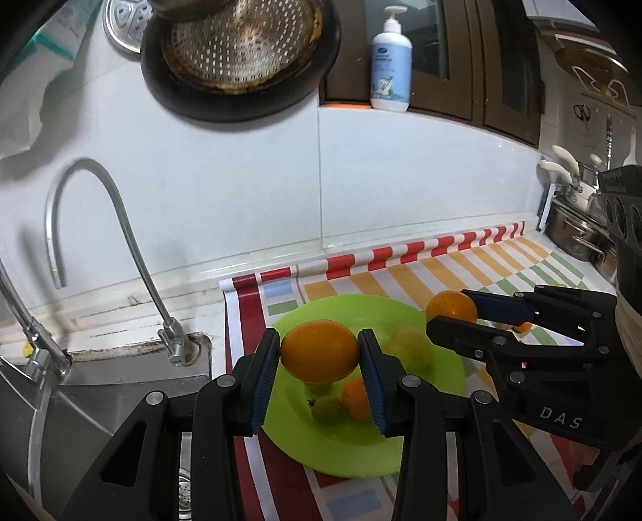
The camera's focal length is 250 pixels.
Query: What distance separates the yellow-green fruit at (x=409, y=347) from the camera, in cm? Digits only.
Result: 22
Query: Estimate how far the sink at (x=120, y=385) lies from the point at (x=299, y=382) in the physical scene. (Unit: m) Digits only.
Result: 0.26
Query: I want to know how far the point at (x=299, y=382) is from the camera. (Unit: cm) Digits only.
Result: 23
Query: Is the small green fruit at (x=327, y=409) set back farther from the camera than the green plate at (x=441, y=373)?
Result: no
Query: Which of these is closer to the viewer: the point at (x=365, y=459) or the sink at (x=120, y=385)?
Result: point at (x=365, y=459)
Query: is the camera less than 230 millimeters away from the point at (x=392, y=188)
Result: no
